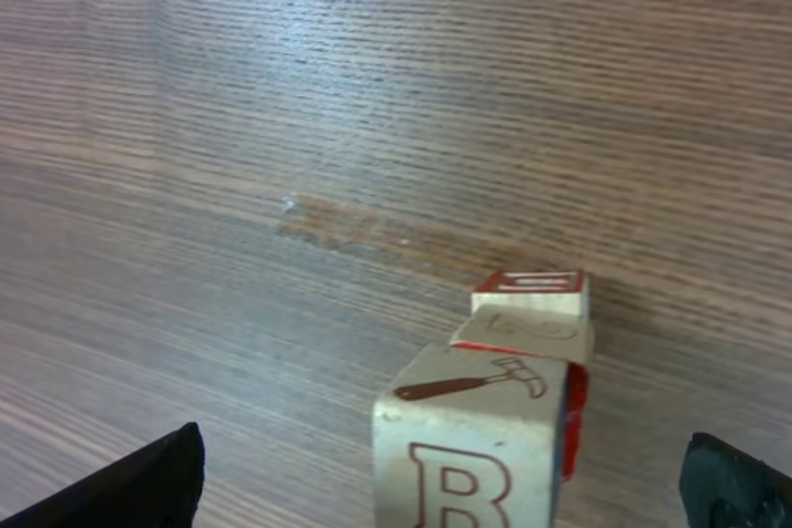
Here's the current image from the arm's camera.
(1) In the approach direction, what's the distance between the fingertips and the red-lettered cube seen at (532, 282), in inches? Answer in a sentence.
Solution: The red-lettered cube seen at (532, 282) lies ahead of the gripper tips, along the gripper axis, by 2.3 in.
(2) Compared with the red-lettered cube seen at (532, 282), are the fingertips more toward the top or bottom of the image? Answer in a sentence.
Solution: The fingertips are closer to the bottom edge than the red-lettered cube seen at (532, 282).
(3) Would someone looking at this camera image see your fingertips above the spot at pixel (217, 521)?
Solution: Yes.
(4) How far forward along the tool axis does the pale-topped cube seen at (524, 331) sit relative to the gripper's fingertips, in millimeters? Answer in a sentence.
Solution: Ignoring sideways offset, the pale-topped cube seen at (524, 331) is ahead of the fingertips along the tool axis by 28 mm.
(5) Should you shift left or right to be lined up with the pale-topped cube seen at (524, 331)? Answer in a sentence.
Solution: Horizontally, the pale-topped cube seen at (524, 331) is offset from the gripper to the right.
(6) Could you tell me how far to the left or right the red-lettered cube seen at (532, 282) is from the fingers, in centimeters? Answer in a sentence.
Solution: The left/right gap between the gripper fingers and the red-lettered cube seen at (532, 282) measures 2.6 cm to the right.
